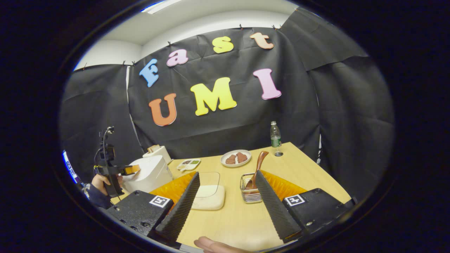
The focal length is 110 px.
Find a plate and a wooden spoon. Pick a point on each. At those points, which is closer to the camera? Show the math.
Plate: at (246, 152), depth ≈ 70.8 cm
Wooden spoon: at (250, 186), depth ≈ 31.7 cm
Compare the depths: 31.7 < 70.8
Closer: wooden spoon
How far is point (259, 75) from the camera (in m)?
0.78
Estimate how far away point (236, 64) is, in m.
0.80
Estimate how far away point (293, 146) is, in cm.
64.2
